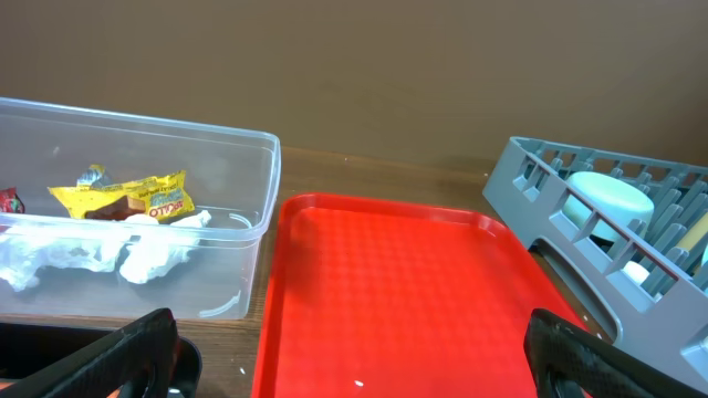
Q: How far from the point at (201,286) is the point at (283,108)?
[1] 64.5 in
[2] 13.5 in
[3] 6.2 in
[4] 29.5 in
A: 2
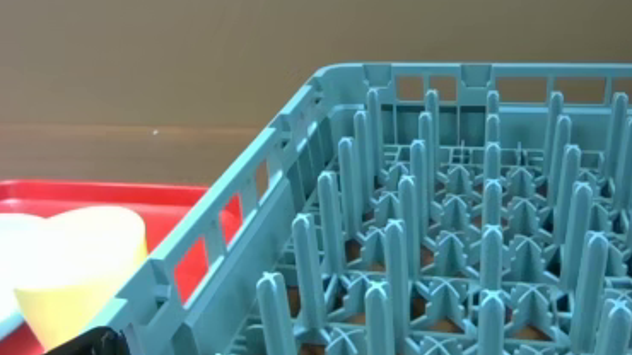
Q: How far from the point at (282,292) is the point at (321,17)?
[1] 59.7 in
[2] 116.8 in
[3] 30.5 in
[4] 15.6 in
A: 4
